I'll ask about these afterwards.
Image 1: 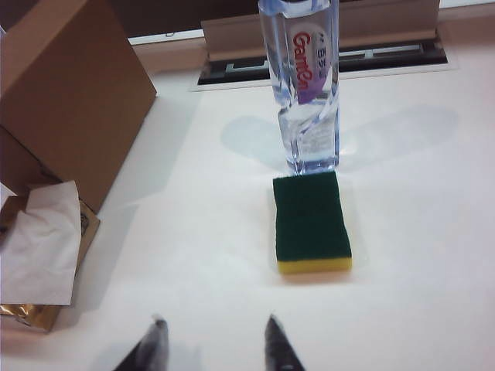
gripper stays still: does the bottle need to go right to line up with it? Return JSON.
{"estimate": false}
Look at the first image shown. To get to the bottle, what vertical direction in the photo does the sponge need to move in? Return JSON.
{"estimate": "up"}
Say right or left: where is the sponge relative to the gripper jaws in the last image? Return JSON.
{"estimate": "right"}
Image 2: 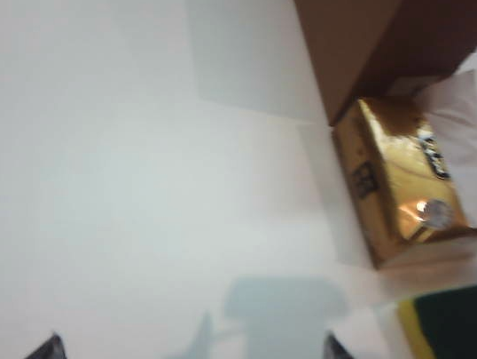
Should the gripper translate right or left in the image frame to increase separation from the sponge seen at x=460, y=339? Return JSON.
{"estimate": "left"}
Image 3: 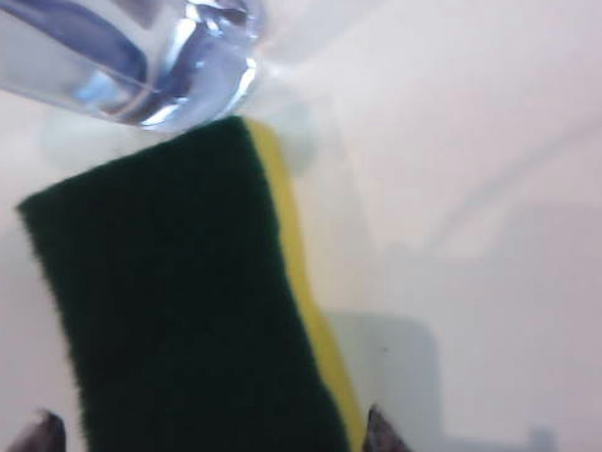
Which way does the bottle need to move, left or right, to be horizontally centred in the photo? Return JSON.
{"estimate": "right"}
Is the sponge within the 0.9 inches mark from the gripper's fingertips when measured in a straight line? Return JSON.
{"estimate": false}
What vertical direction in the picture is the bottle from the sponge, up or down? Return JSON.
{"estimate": "up"}
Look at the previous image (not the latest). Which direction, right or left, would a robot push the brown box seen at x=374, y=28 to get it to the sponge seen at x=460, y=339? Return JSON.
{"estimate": "right"}
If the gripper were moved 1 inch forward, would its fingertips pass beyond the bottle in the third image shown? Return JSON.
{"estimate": false}
